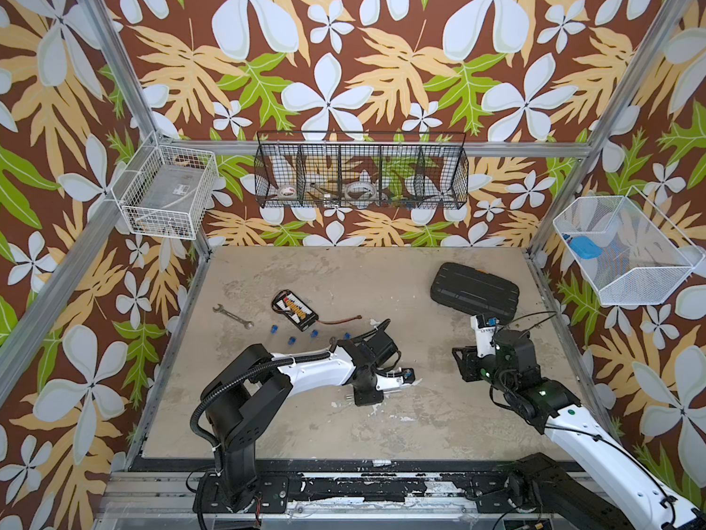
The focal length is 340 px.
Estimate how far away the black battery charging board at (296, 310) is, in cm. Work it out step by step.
Edge pixels: (280, 294), (313, 326)
Actual size ≈ 14.6 cm
Apparent size = sqrt((313 - 280)^2 + (326 - 294)^2) = 46 px
Depth = focal length * actual size / apparent size = 340 * 14.6 / 46 = 107.9 cm
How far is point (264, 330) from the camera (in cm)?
102.1
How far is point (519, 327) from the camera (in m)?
1.03
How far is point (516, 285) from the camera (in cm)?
105.6
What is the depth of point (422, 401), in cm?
89.4
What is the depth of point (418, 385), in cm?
92.0
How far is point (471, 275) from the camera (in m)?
1.07
